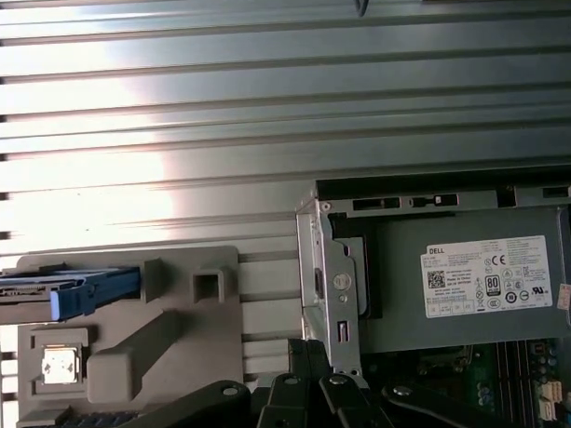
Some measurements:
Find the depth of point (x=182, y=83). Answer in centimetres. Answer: Estimated at 38.0 centimetres.
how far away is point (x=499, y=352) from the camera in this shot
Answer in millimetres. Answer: 351 millimetres from the camera.
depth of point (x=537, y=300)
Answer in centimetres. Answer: Point (x=537, y=300) sits about 21.8 centimetres away.
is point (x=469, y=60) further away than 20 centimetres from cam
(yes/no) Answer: yes
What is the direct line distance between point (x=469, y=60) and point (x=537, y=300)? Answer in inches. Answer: About 11.1 inches.
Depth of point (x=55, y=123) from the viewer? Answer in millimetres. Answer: About 373 millimetres from the camera.
